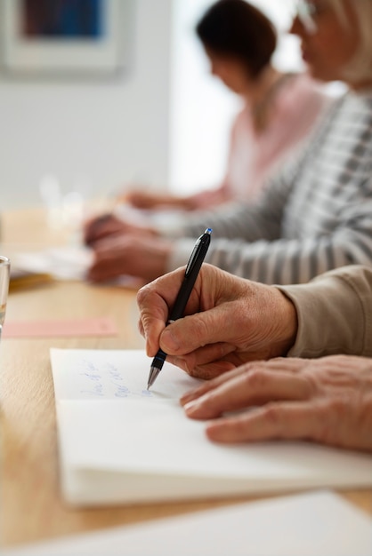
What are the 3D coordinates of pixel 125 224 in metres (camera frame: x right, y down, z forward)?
(-0.13, -0.12, 1.54)

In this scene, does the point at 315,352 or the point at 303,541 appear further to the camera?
the point at 315,352

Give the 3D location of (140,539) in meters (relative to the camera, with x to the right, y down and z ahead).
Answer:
(-0.03, 0.15, 0.41)

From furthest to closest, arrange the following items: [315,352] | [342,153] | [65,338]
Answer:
[342,153], [65,338], [315,352]

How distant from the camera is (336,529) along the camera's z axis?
0.43 metres

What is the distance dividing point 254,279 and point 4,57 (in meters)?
3.15

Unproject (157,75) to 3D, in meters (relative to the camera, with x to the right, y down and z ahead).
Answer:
(-0.16, -1.12, 3.86)

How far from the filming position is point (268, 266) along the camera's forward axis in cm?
110

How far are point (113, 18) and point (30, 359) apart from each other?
3396 mm

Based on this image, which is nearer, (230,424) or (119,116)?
(230,424)

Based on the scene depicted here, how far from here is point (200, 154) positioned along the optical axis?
160 inches

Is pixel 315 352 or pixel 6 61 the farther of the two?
pixel 6 61

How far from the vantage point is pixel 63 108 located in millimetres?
3865

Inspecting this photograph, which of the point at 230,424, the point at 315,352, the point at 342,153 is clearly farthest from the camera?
the point at 342,153

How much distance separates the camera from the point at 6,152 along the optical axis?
3902 mm

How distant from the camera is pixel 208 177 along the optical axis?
409 centimetres

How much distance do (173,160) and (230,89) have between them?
1.60 m

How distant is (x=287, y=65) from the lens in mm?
3748

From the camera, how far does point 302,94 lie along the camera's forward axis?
2.30 m

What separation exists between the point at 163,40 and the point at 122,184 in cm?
82

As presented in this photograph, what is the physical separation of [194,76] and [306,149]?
98.5 inches

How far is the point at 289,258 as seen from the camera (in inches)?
42.6

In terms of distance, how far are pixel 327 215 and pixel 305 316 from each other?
0.58 meters
